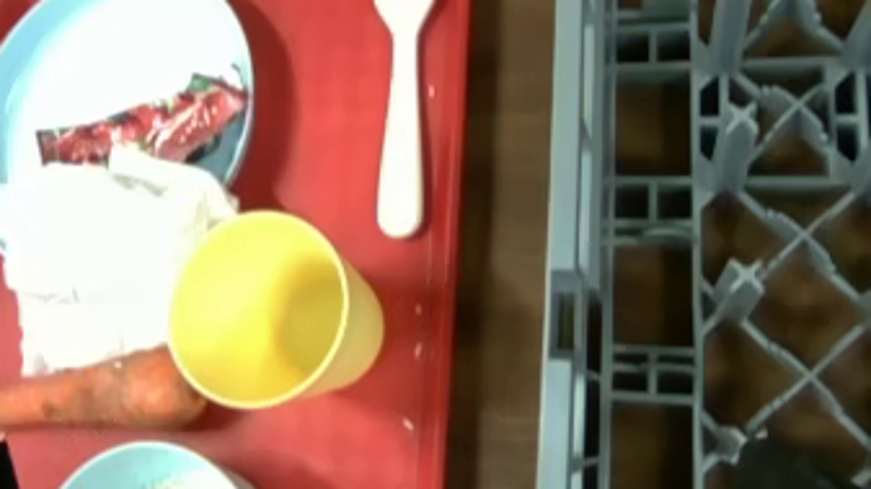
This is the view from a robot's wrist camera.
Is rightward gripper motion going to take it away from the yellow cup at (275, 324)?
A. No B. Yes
B. Yes

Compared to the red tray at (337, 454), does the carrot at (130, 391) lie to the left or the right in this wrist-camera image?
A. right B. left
B. left

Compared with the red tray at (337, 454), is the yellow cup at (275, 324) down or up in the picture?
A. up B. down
A. up

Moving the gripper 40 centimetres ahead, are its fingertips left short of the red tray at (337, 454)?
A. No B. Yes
A. No

